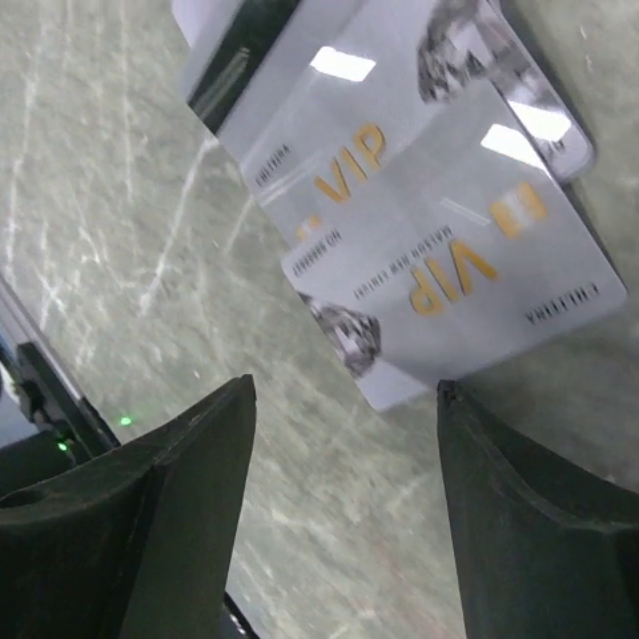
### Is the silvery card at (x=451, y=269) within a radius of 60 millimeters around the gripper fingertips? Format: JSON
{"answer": true}

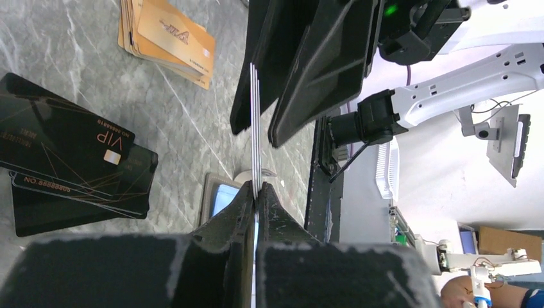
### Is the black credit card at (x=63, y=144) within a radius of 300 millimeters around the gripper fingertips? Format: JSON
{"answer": true}

